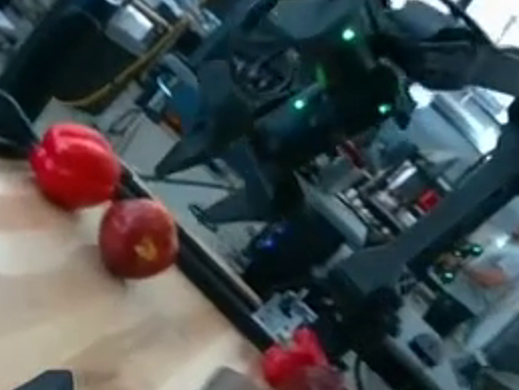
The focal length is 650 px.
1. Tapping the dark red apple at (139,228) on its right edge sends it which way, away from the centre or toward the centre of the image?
Away from the centre
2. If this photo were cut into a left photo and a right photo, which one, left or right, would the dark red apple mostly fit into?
Left
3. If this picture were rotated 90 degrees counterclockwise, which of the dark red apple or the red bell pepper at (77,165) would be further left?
The red bell pepper
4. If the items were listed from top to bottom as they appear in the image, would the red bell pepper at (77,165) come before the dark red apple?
Yes
